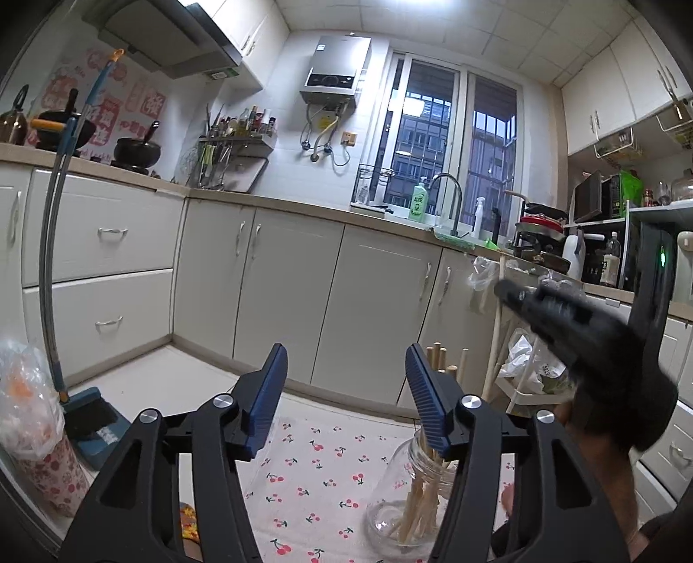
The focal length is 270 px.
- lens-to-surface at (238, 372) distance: 112.2cm.
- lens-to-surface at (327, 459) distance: 26.9cm.
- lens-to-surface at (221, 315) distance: 109.5cm.
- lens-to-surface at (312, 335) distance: 105.5cm.
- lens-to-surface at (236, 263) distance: 105.4cm.
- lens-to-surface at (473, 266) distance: 92.5cm.
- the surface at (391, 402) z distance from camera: 105.5cm.
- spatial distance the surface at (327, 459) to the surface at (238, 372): 99.9cm.
